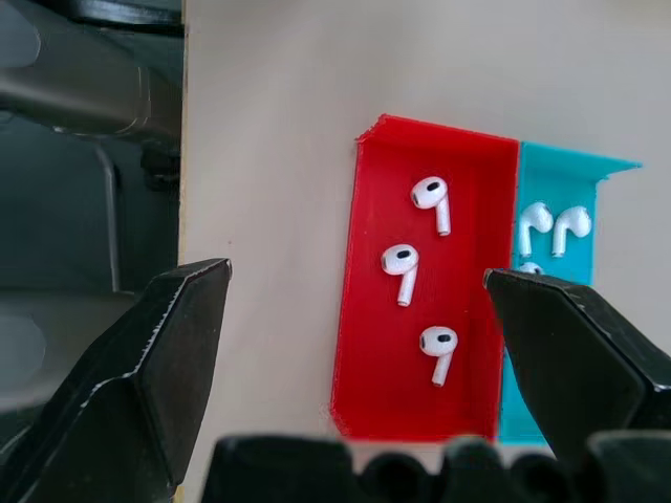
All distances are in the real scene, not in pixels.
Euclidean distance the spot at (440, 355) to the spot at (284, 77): 16.6cm.
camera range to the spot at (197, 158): 20.5cm.
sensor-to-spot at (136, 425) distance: 6.1cm.
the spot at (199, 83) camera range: 20.7cm.
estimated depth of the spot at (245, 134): 21.0cm.
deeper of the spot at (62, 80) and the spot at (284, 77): The spot at (62, 80).
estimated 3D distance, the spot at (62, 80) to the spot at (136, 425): 36.9cm.
